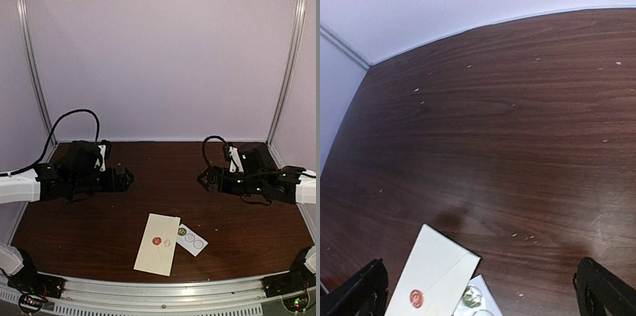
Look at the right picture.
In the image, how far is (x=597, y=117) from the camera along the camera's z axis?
0.265 meters

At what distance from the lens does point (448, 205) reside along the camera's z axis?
1.063 ft

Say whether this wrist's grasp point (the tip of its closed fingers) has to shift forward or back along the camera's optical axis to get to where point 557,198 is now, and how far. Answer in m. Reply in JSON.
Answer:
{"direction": "forward", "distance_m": 0.161}

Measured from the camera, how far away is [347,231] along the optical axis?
1.391 feet

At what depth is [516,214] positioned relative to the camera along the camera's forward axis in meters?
0.271

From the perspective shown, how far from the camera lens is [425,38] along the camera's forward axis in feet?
1.893

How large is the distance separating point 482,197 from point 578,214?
12.9 cm

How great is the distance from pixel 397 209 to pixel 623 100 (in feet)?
1.306

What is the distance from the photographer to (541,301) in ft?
0.698

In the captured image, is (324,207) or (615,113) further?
(324,207)

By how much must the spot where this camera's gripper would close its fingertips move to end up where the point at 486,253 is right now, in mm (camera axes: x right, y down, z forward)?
(9, 68, 176)

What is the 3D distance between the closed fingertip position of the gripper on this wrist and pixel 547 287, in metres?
0.173

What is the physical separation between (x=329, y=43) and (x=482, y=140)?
29.08 inches

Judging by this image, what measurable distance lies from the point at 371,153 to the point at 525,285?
423 mm

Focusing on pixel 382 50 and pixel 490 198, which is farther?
pixel 382 50

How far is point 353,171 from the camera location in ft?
1.623

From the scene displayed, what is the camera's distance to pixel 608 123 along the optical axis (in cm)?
25.4

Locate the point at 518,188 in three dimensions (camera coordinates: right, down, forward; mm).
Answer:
(52, 39, 283)

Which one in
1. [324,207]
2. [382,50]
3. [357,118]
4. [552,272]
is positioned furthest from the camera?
[382,50]

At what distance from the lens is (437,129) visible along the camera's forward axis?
399 mm

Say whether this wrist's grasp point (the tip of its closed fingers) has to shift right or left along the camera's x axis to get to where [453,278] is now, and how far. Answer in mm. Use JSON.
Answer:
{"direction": "left", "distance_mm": 36}

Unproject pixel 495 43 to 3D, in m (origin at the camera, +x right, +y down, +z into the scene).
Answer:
(0.037, -0.236, 0.420)

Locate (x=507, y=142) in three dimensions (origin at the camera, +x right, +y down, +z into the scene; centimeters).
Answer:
(4.3, -2.2, 31.7)

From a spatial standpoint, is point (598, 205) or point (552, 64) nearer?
point (598, 205)

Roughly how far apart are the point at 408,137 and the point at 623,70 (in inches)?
15.83

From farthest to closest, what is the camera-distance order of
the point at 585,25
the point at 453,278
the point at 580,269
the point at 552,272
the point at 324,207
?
the point at 324,207, the point at 585,25, the point at 453,278, the point at 552,272, the point at 580,269

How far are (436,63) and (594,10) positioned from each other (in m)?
0.374
